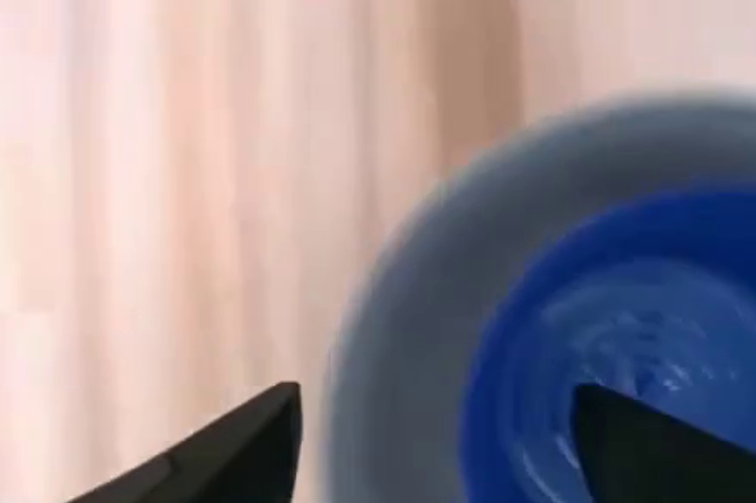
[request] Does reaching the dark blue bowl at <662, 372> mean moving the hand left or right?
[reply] Right, no doubt.
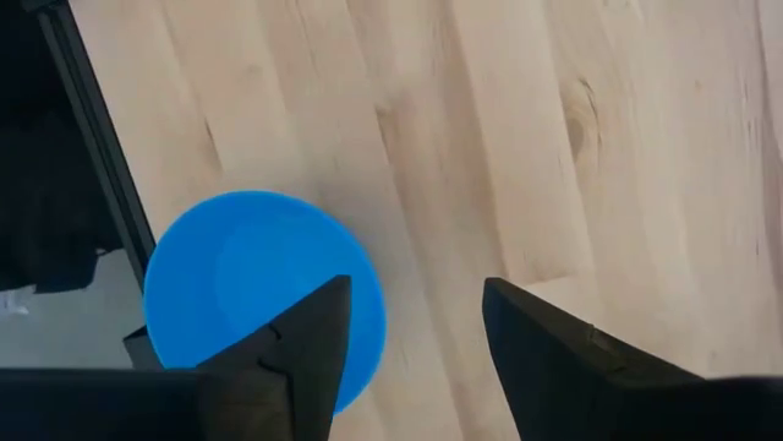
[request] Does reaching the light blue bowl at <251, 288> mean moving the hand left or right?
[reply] Left, no doubt.
